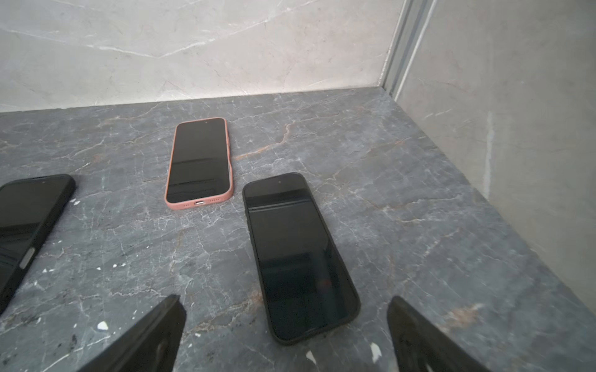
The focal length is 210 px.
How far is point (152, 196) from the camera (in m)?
0.237
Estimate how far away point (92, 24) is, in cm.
31.1
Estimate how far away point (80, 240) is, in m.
0.202
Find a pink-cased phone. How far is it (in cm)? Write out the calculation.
Pixel: (198, 161)
Opposite edges: (169, 166), (231, 160)
Size in pixels = √((231 - 169)² + (166 - 160)²) = 62 px
True size ≈ 7.4 cm
Distance from the camera = focal length · true size / size in pixels = 210 · 7.4 / 62 = 25.1 cm
